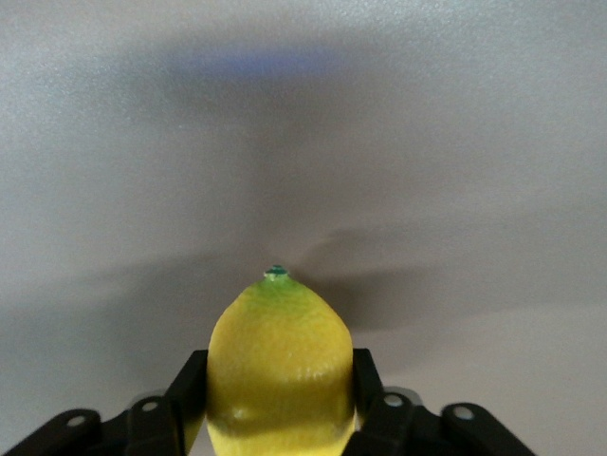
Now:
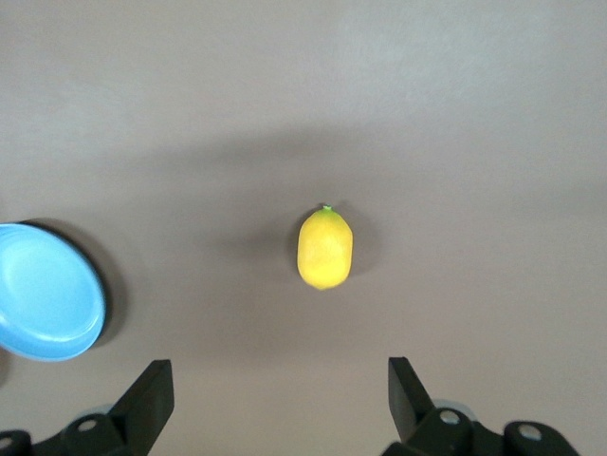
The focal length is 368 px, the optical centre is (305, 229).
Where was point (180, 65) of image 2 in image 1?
out of view
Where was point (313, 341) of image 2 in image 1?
out of view
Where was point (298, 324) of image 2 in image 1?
out of view
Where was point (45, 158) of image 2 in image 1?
out of view
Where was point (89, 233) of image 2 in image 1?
out of view
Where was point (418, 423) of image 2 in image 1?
on the gripper
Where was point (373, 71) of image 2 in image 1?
out of view
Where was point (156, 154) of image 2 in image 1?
out of view
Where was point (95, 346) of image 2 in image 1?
out of view
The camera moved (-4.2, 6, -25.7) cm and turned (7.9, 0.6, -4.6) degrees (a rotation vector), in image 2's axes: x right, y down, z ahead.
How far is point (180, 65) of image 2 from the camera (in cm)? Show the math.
Match in image 1: out of view, so can't triangulate
Estimated depth ≈ 38.7 cm
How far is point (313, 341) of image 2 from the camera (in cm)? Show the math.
Match in image 1: out of view, so can't triangulate
Estimated depth ≈ 48.1 cm
